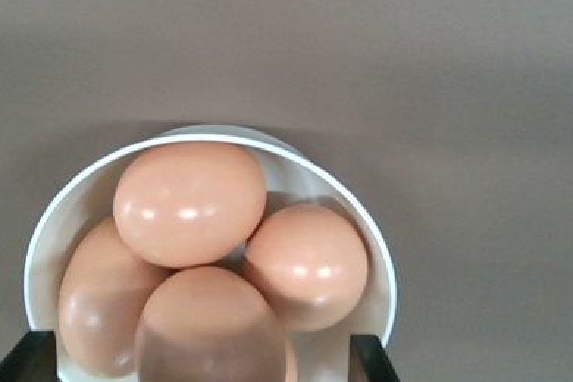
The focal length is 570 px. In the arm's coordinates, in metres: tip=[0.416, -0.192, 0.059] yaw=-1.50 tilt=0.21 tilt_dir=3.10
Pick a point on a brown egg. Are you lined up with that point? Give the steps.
Brown egg: pixel (209, 337)
Spot straight below the gripper: (207, 351)
Gap right in the picture ≈ 0.001 m
Gap up in the picture ≈ 0.005 m
Picture right, in the arm's axes = (cos(yaw), sin(yaw)) = (cos(-1.50), sin(-1.50)) = (0.071, -0.997)
Picture up, in the arm's axes = (-sin(yaw), cos(yaw)) = (0.997, 0.071)
Move = gap right * picture right + gap up * picture up = 0.001 * (0.071, -0.997) + 0.005 * (0.997, 0.071) = (0.005, -0.001) m
Target = tip + move = (0.416, -0.192) + (0.005, -0.001) = (0.421, -0.193) m
Distance to move = sqrt(0.005^2 + (-0.001)^2) = 0.005 m
Lined up (within 0.02 m)? 0.005 < 0.02, so yes
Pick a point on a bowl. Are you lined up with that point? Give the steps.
Bowl: pixel (83, 204)
Spot straight below the gripper: (207, 351)
Gap right in the picture ≈ -0.044 m
Gap up in the picture ≈ 0.028 m
Picture right, in the arm's axes = (cos(yaw), sin(yaw)) = (cos(-1.50), sin(-1.50)) = (0.071, -0.997)
Picture up, in the arm's axes = (-sin(yaw), cos(yaw)) = (0.997, 0.071)
Move = gap right * picture right + gap up * picture up = -0.044 * (0.071, -0.997) + 0.028 * (0.997, 0.071) = (0.025, 0.046) m
Target = tip + move = (0.416, -0.192) + (0.025, 0.046) = (0.441, -0.146) m
Distance to move = sqrt(0.025^2 + 0.046^2) = 0.052 m
Lined up (within 0.02 m)? 0.052 >= 0.02, so no
